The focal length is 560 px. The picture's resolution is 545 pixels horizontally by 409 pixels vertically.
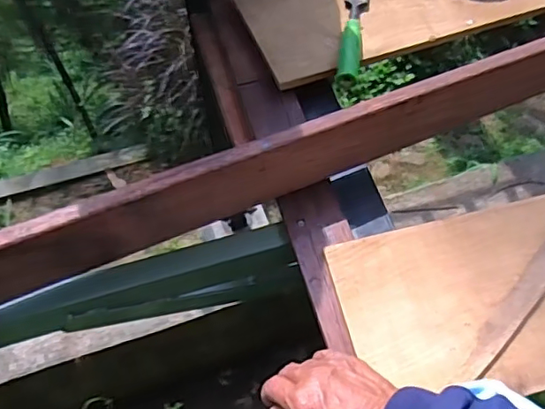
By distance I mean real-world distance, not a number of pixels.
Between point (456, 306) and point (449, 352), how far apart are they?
0.05 meters

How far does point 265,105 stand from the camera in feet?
2.23

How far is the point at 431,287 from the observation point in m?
0.54

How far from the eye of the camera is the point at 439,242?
22.25 inches

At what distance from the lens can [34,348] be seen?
2.66 metres

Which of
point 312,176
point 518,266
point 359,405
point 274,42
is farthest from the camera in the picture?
point 274,42

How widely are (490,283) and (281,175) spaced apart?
23.8 centimetres

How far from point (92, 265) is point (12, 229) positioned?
0.297 ft

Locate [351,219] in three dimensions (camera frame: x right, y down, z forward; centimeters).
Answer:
(9.1, 1.7, 61.9)

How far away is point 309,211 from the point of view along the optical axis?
1.963ft

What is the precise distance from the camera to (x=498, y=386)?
1.255ft

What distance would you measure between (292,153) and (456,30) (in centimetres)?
33.3

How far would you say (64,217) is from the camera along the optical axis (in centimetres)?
49.9

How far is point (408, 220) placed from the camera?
9.126 feet

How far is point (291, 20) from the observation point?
724 mm

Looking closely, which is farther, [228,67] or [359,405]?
[228,67]

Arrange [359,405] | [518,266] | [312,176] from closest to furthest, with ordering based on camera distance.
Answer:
[359,405]
[518,266]
[312,176]

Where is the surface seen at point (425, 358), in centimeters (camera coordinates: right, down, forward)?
(14.2, 14.1, 50.2)

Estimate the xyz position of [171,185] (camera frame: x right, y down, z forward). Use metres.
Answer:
(-0.089, -0.018, 0.517)

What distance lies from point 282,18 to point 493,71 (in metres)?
0.29

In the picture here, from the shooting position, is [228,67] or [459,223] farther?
[228,67]

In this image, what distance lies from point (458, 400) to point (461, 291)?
18.1 cm
